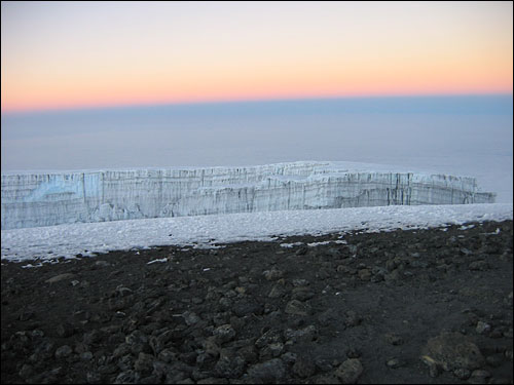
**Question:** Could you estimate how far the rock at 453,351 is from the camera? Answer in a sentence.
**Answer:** In this image, the depth of the rock at 453,351 is roughly 14.9 ft.

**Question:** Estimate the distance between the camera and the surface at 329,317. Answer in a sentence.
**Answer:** In this image, the depth of the surface at 329,317 is roughly 18.4 ft.

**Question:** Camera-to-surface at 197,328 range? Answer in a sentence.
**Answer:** The camera is separated from the surface at 197,328 by 18.7 ft.

